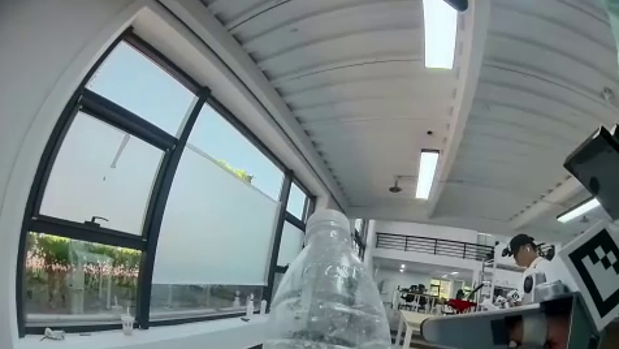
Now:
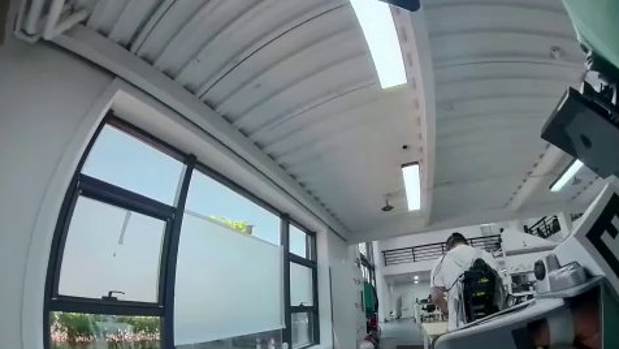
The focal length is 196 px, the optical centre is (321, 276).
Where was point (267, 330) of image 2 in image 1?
[248, 284]
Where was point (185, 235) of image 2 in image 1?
[182, 169]
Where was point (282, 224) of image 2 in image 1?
[285, 180]
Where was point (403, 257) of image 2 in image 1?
[396, 243]
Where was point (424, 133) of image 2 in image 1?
[453, 124]
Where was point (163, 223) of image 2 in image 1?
[161, 152]
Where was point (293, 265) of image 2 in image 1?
[287, 224]
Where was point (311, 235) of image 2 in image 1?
[311, 198]
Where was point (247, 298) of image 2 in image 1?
[234, 249]
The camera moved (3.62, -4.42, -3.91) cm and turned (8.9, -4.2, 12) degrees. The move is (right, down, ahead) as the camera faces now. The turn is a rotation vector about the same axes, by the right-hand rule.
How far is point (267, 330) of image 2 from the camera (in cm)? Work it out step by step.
In image 1: (248, 284)
Lens distortion: small
With the camera's turn undone = (248, 284) rotated by (-8.9, 4.2, -12) degrees = (269, 328)
Disparity in x = 269 − 267 = 2 px, too small to triangulate
Depth by eye ≈ 237.5 cm
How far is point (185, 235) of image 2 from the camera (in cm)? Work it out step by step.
In image 1: (182, 169)
Lens distortion: too large to triangulate
Depth by eye ≈ 154.2 cm
